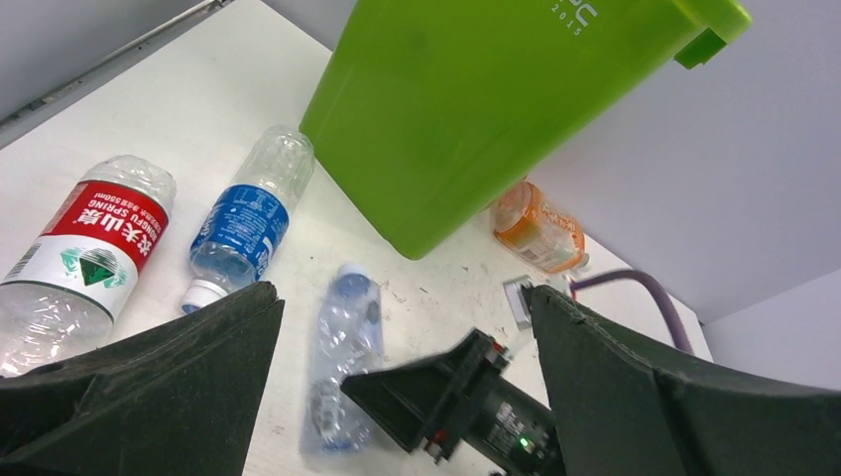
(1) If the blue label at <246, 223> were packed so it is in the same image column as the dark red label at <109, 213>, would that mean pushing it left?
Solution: yes
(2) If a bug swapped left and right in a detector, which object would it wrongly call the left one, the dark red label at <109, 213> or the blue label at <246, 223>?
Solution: the blue label
